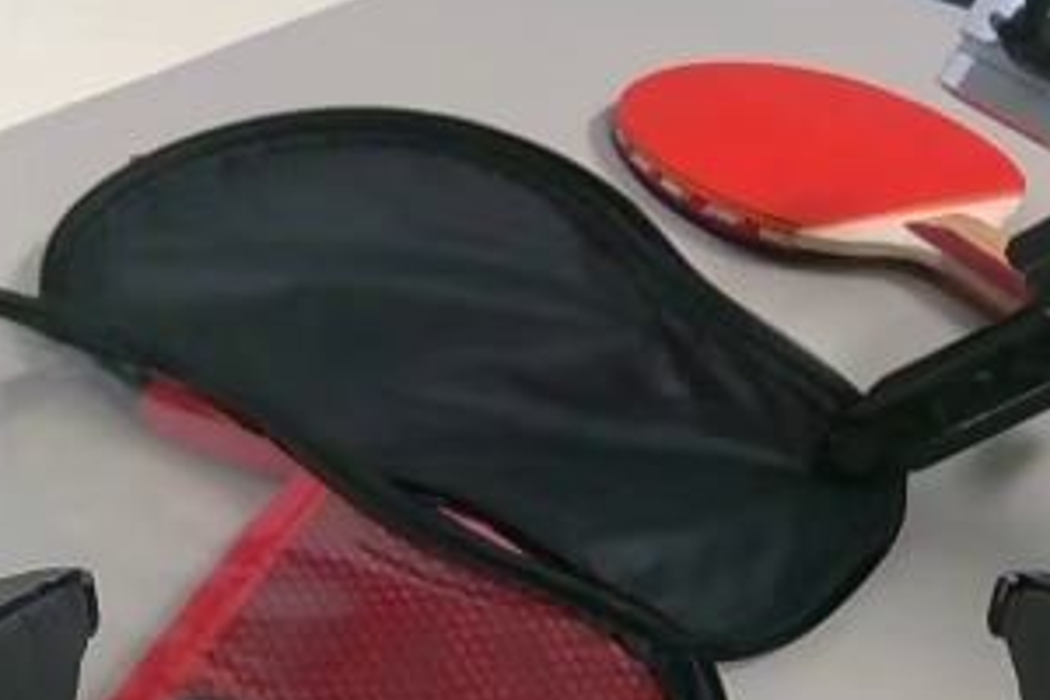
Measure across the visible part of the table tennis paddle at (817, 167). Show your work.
True size ≈ 16.5 cm
Edge pixels: (612, 116), (1009, 215)
Size in pixels = √((1009 - 612)² + (215 - 116)²) = 409 px
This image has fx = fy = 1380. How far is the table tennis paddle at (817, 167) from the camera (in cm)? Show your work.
Distance from the camera = focal length · true size / size in pixels = 1380 · 16.5 / 409 = 55.7 cm
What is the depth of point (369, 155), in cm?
52.7
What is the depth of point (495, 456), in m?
0.40
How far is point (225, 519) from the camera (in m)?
0.37
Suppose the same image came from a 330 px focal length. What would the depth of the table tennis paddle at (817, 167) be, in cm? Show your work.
Distance from the camera = focal length · true size / size in pixels = 330 · 16.5 / 409 = 13.3 cm
